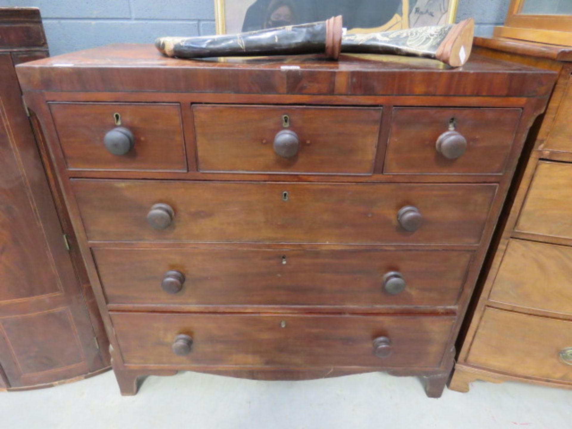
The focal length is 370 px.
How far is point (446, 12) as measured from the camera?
4.16 feet

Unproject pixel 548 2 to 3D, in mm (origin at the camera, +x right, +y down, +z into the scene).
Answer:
(742, -600, 1045)

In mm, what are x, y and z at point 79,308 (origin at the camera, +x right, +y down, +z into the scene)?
(-685, 312, 1225)

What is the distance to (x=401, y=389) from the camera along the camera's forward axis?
1373 millimetres

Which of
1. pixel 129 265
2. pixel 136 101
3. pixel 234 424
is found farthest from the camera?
pixel 234 424

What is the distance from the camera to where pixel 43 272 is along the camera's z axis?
1.14 metres

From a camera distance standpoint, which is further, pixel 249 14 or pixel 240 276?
pixel 249 14

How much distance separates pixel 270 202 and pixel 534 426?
3.95 ft

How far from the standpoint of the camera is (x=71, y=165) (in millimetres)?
884

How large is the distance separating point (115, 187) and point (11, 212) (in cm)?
38

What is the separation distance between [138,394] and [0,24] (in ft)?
3.94

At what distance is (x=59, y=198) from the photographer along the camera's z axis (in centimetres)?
107

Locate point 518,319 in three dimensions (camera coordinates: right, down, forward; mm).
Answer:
(729, 328, 1156)

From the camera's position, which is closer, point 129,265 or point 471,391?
point 129,265

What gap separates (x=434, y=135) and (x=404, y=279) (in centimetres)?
42

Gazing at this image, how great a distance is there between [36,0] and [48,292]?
99 cm

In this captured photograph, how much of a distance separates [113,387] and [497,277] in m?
1.36

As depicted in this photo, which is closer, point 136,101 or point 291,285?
point 136,101

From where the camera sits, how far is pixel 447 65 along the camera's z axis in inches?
32.4

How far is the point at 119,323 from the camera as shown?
3.72 feet

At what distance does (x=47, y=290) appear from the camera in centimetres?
117

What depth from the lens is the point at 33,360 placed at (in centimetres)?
127

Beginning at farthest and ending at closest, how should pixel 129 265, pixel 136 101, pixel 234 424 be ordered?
pixel 234 424 → pixel 129 265 → pixel 136 101
